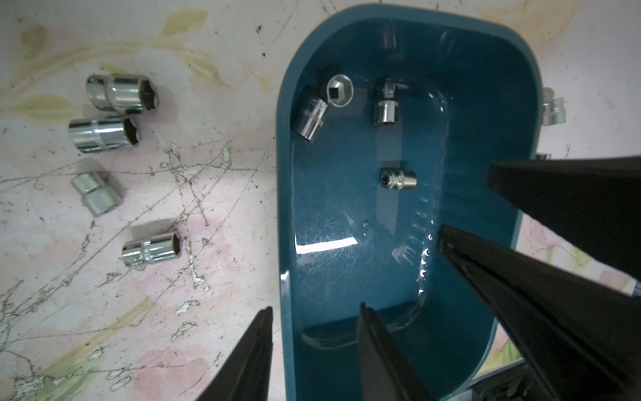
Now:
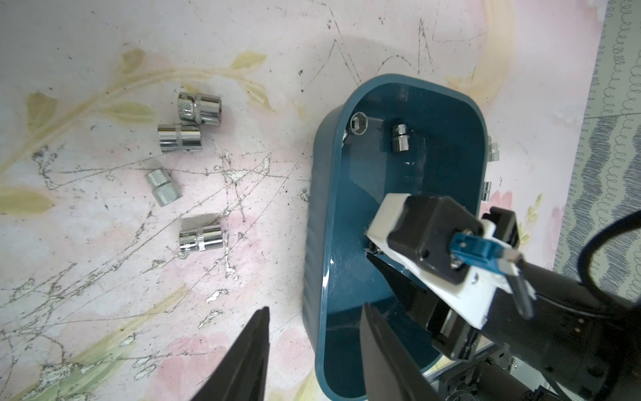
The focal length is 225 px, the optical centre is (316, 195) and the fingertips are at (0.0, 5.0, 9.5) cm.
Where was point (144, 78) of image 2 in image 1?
[53, 62]
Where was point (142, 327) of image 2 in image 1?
[109, 341]
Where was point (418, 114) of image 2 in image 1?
[432, 65]
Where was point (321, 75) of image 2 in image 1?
[289, 29]
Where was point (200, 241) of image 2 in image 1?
[147, 254]
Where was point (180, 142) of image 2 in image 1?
[98, 140]
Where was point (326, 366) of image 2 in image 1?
[302, 387]
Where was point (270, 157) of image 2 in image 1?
[230, 146]
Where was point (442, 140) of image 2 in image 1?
[471, 101]
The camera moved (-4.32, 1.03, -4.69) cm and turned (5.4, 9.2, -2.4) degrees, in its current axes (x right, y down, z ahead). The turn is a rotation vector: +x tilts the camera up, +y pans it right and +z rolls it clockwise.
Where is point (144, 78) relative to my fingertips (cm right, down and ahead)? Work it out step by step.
Same point in image 1: (53, 62)
Lens distortion: small
Without the rotation = (53, 62) rotated by (-5.4, -9.2, 2.4) degrees = (-24, 49)
Parallax in x = -24 - 144 = -168 px
Pixels from centre = -24 - 316 = -340 px
Depth = (focal length * move right - pixels from centre * move ahead) / parallax = (225 * (-4.32) - (-340) * (-4.69)) / (-168) = (-972 - 1594.6) / (-168) = -2566.6 / (-168) = 15.3 cm
Right of the camera ~ -11.7 cm
Down from the camera ~ -7.4 cm
Offset = (right, down, depth) - fingertips = (-11.7, -7.4, 15.3) - (0.0, 5.0, 9.5) = (-11.7, -12.4, 5.8) cm
If I closed now, would that point be between the fingertips? no
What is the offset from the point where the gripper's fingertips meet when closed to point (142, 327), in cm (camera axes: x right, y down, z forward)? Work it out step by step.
Same point in image 1: (109, 341)
Lens distortion: small
Without the rotation = (109, 341) rotated by (-5.4, -9.2, 2.4) degrees = (-1, 396)
Parallax in x = -1 - 142 = -143 px
Pixels from centre = -1 - 316 = -317 px
Depth = (focal length * move right - pixels from centre * move ahead) / parallax = (225 * (-4.32) - (-317) * (-4.69)) / (-143) = (-972 - 1486.73) / (-143) = -2458.73 / (-143) = 17.2 cm
Right of the camera ~ -13.2 cm
Down from the camera ~ 9.5 cm
Offset = (right, down, depth) - fingertips = (-13.2, 9.5, 17.2) - (0.0, 5.0, 9.5) = (-13.2, 4.5, 7.7) cm
If I closed now, would that point be between the fingertips? no
